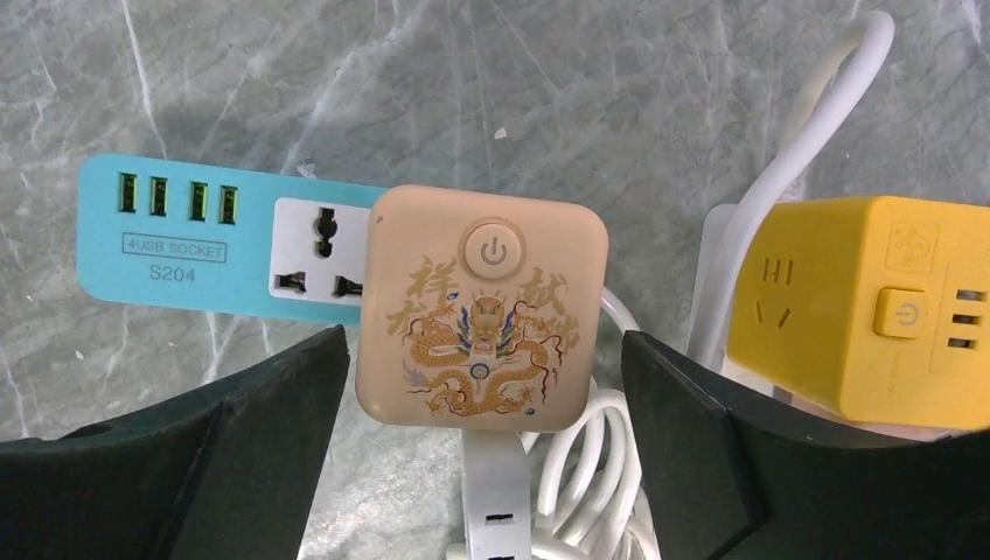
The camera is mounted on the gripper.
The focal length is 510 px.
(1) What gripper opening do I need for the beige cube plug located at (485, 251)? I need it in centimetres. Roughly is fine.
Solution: Best guess: 5 centimetres.
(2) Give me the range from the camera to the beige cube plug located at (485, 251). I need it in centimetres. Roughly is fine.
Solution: 11 centimetres or so.
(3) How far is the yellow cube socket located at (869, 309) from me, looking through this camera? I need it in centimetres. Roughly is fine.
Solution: The depth is 13 centimetres.
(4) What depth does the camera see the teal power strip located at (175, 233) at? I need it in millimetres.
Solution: 165 millimetres or so.
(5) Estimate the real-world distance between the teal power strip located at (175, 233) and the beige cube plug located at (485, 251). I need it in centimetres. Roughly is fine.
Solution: About 12 centimetres.
